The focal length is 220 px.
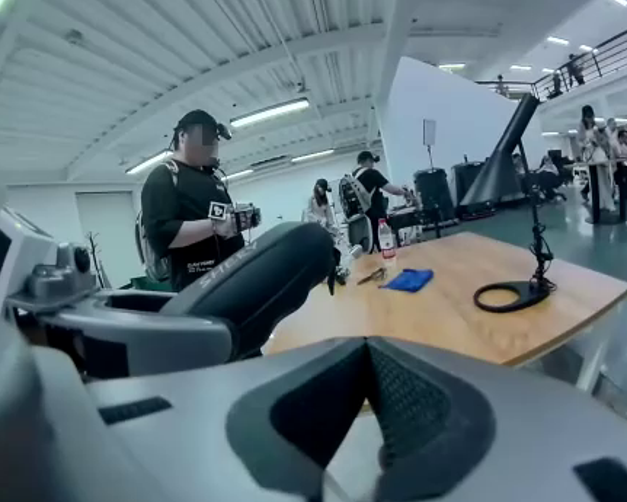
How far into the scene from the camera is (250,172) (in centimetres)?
508.7

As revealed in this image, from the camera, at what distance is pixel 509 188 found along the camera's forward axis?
1.141ft

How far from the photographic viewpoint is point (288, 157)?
494.8cm

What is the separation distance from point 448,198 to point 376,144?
2370mm

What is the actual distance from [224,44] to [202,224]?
7.061ft

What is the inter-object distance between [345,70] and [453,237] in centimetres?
278.3

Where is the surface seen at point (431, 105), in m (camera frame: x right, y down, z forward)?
(2.105, -2.739, 3.181)

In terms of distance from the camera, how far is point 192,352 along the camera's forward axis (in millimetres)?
114

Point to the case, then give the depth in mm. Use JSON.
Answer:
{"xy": [258, 274], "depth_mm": 147}

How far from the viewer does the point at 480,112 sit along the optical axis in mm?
3099

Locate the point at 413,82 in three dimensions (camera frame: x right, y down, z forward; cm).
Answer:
(175.8, -319.3, 313.7)

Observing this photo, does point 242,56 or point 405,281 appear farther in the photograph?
point 242,56

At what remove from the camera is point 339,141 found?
15.555 feet

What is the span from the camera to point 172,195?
34.29 inches

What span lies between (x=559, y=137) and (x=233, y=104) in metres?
6.695

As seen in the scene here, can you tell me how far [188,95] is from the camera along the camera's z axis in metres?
2.164

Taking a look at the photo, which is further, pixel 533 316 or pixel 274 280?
pixel 533 316

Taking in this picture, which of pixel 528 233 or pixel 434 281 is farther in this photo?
pixel 528 233
